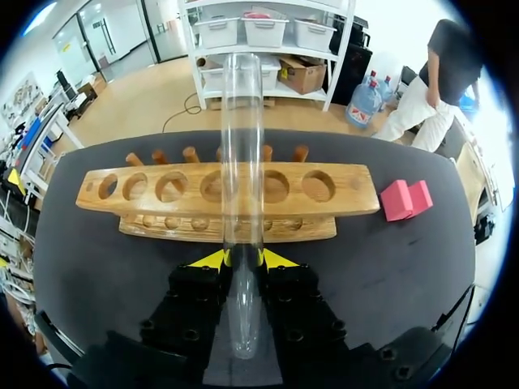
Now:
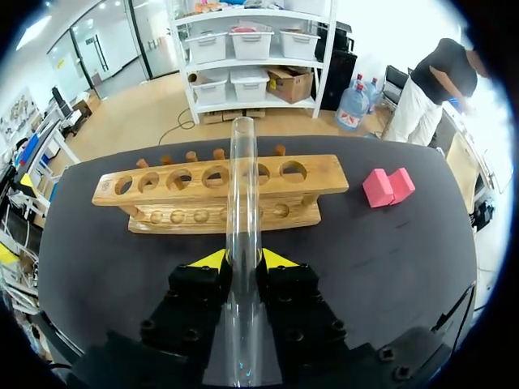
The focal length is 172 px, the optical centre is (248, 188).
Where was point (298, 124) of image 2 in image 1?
[308, 116]
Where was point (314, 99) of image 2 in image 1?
[325, 91]
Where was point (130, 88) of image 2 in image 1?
[137, 72]
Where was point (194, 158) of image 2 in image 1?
[193, 156]
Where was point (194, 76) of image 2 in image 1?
[202, 61]
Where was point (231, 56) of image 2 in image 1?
[242, 42]
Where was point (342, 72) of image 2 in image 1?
[356, 67]
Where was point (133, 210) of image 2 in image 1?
[123, 212]
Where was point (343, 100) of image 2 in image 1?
[355, 96]
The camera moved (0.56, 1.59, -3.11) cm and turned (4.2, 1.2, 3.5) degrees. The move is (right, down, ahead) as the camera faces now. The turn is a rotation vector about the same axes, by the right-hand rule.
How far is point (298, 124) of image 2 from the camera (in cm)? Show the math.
In image 1: (308, 116)
Lens distortion: too large to triangulate
Depth ≈ 144.5 cm
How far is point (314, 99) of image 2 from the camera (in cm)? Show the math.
In image 1: (325, 91)
Lens distortion: too large to triangulate
Depth ≈ 142.0 cm
